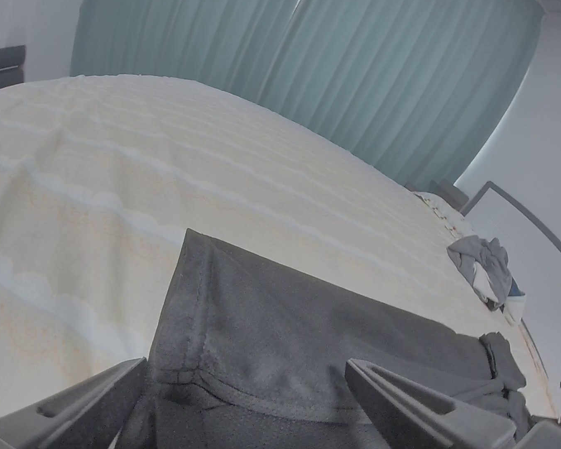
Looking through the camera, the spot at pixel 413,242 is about 41.1 centimeters away.
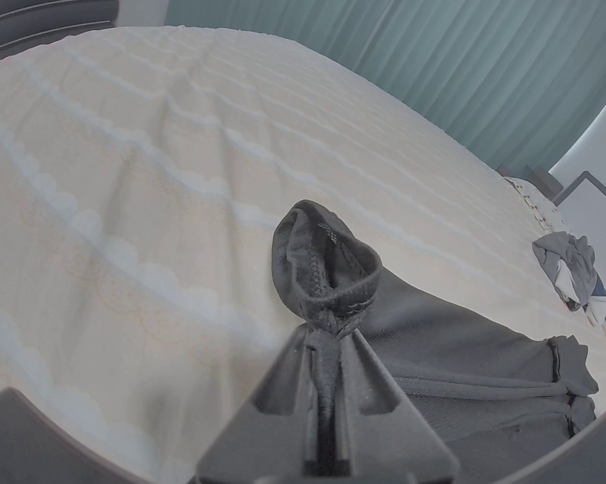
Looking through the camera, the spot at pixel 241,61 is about 37.2 centimeters away.
